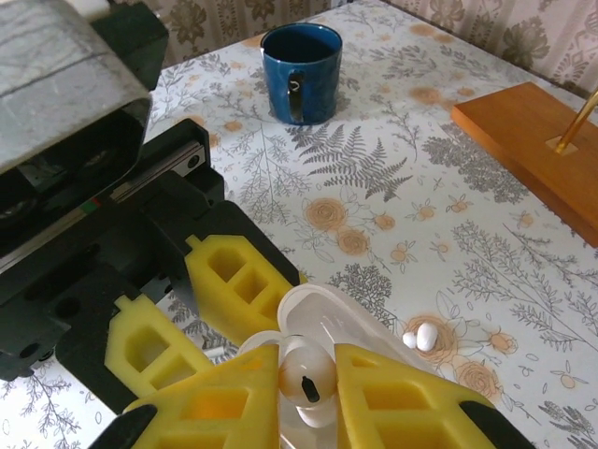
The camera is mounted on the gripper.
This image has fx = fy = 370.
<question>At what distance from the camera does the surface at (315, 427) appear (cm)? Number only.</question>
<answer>10.0</answer>
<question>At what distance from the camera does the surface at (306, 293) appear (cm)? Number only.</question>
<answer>10.5</answer>
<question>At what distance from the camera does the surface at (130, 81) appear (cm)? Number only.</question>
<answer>6.3</answer>
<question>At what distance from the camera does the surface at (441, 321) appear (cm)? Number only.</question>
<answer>29.2</answer>
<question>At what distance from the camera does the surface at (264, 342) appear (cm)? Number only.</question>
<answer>10.5</answer>
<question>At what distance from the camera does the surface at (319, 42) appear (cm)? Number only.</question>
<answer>42.3</answer>
